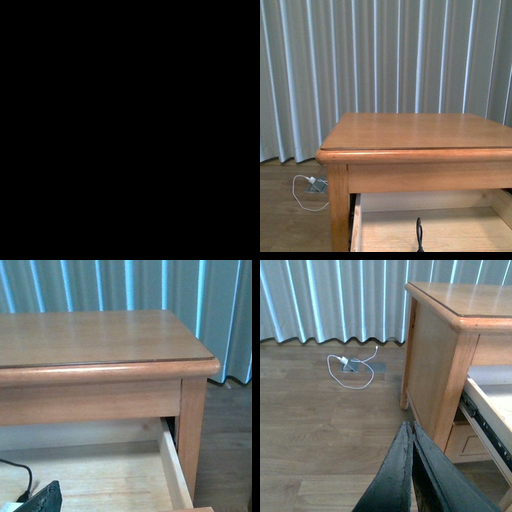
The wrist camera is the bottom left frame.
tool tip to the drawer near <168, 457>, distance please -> 32.9 cm
